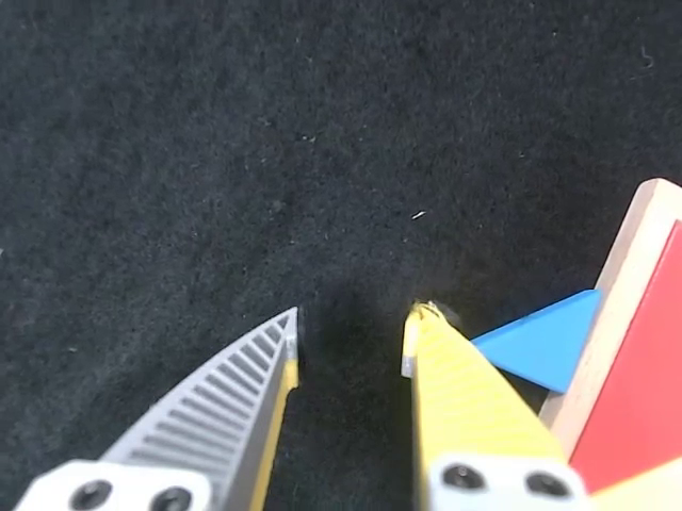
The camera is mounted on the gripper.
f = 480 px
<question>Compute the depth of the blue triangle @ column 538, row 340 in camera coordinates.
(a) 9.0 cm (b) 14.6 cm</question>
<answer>b</answer>
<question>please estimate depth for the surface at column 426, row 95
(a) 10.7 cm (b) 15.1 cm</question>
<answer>b</answer>
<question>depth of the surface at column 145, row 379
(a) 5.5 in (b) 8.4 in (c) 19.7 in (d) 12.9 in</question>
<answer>a</answer>
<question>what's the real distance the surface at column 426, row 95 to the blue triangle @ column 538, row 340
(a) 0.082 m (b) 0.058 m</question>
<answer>a</answer>
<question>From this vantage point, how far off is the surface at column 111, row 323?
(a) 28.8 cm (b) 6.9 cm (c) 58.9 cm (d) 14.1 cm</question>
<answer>d</answer>
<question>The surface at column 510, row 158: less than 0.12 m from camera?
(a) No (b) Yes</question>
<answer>a</answer>
